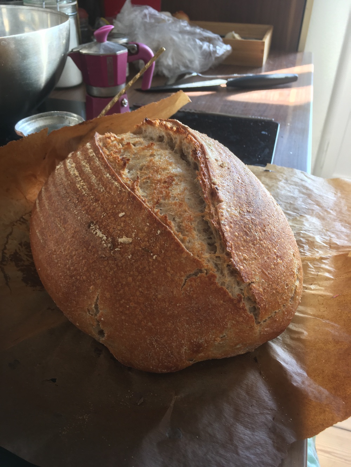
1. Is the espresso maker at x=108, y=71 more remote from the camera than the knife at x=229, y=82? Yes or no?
No.
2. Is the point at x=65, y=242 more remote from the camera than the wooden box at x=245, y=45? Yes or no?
No.
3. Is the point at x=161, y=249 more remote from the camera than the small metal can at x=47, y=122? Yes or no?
No.
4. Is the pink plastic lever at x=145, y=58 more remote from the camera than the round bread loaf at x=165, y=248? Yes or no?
Yes.
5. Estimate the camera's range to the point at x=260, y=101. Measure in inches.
~33.2 inches.
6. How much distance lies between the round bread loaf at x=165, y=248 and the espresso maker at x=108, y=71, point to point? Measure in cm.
~35.2 centimetres.
